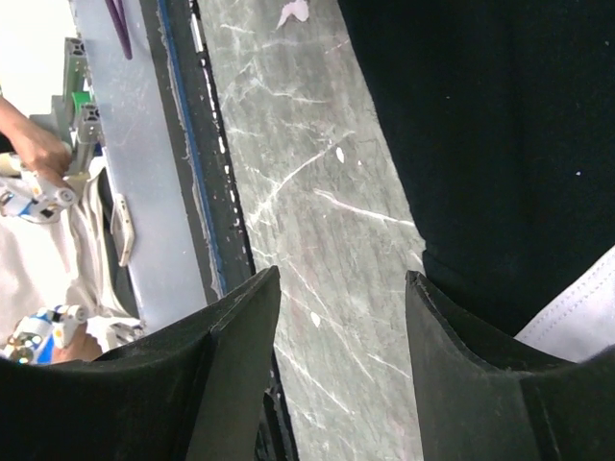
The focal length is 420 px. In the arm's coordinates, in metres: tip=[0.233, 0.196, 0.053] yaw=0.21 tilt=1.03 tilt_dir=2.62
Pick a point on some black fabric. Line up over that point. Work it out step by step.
Black fabric: at (558, 103)
Where the gripper would land: (419, 257)
Gap right in the picture ≈ 0.054 m
Gap up in the picture ≈ 0.060 m
Picture right, in the arm's axes = (cos(yaw), sin(yaw)) = (cos(0.21), sin(0.21)) = (0.978, 0.208)
Picture up, in the arm's axes = (-sin(yaw), cos(yaw)) = (-0.208, 0.978)
Move = gap right * picture right + gap up * picture up = 0.054 * (0.978, 0.208) + 0.060 * (-0.208, 0.978) = (0.040, 0.070) m
Target = tip + move = (0.233, 0.196) + (0.040, 0.070) = (0.273, 0.266) m
Length of the move = sqrt(0.040^2 + 0.070^2) = 0.081 m
Lined up before the move (within 0.02 m)? 0.081 >= 0.02, so no
